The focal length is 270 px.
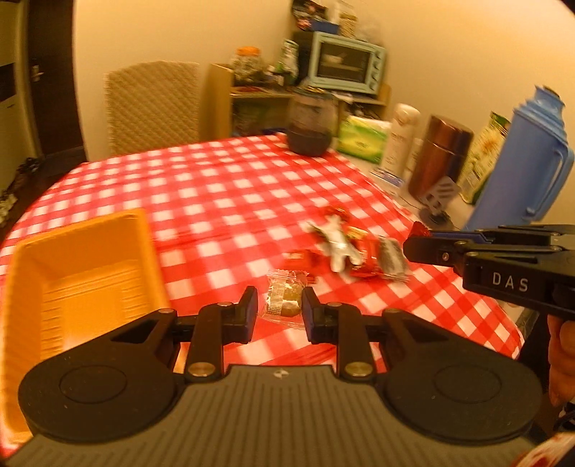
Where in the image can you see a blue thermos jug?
[521, 161]

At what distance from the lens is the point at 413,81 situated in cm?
110.1

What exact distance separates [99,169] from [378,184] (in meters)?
0.658

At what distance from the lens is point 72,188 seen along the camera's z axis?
45.9 centimetres

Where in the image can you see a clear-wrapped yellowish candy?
(284, 300)

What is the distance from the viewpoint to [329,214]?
0.463 meters

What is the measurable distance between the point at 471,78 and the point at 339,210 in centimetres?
99.2

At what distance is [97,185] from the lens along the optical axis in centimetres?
47.7

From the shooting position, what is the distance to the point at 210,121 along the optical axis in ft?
4.321

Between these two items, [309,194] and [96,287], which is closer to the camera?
[96,287]

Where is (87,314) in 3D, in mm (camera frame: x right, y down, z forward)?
(-239, 109, 256)

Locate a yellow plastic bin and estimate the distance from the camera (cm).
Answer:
(82, 283), 28.8 cm

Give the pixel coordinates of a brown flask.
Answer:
(438, 158)

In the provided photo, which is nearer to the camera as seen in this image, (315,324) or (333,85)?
(315,324)

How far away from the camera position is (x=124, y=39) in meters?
0.908

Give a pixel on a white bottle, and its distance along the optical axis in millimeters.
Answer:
(400, 140), 564 millimeters

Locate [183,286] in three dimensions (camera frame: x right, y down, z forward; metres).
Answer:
(-0.122, 0.075, 0.318)

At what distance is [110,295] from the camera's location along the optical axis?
28.5 cm

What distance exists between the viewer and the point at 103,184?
0.479 meters

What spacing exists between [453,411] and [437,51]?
54.98 inches

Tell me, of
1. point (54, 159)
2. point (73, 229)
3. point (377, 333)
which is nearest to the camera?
point (377, 333)

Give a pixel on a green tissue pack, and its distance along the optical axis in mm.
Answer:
[363,138], 681 mm

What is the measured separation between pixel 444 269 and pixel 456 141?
27.7cm
